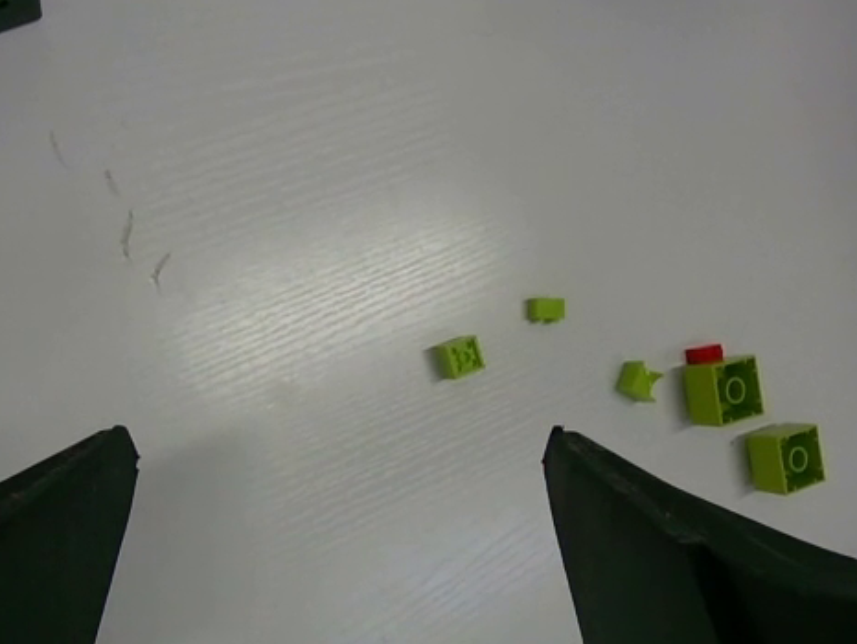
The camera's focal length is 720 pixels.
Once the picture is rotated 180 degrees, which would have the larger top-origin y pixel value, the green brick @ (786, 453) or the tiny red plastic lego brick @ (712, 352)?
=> The tiny red plastic lego brick.
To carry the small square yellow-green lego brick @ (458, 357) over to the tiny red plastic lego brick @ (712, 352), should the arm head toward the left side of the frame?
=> No.
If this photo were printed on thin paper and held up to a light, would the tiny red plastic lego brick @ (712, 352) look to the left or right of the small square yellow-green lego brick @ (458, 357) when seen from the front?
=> Right.
